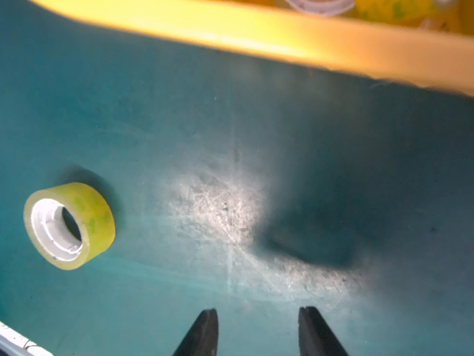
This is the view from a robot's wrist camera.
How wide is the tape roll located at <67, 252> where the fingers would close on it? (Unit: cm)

4.5 cm

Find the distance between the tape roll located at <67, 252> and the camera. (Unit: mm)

132 mm

